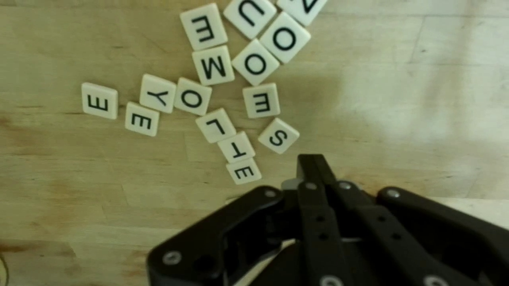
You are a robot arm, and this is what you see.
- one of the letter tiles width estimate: 1.9 centimeters.
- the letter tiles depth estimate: 16.4 centimeters.
